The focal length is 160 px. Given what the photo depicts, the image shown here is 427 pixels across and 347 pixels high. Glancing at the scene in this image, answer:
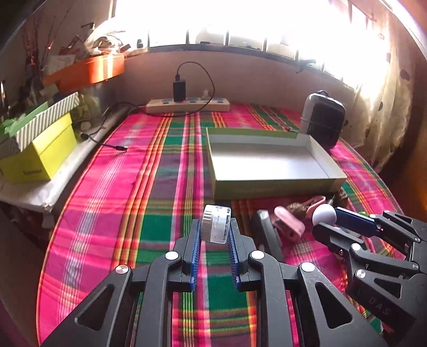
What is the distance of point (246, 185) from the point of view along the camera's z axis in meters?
0.201

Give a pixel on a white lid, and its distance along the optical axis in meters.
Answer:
(216, 223), 0.104 meters

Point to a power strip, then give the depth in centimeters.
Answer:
(188, 104), 44.2 centimeters

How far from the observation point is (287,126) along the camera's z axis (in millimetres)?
439

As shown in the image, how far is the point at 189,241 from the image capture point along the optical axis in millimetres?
90

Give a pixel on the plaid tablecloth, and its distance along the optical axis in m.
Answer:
[149, 187], 0.226 m

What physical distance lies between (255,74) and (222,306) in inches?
25.30

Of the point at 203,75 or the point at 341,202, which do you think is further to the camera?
the point at 203,75

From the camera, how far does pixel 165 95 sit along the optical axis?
0.516m

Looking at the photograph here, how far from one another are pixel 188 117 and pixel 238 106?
20.2cm

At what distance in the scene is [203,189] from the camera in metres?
0.228

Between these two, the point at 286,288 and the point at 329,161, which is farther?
the point at 329,161

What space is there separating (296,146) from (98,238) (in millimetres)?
406

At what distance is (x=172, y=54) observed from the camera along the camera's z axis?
42.3 cm

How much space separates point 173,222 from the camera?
0.617 ft

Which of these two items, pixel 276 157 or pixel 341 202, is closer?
pixel 341 202

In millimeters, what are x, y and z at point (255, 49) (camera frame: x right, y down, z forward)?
(152, -483, 442)

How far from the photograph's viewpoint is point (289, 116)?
0.517m

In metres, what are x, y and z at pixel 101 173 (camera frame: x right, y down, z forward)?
(-0.194, -0.014, 0.239)

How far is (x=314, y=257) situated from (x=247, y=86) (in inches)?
22.55
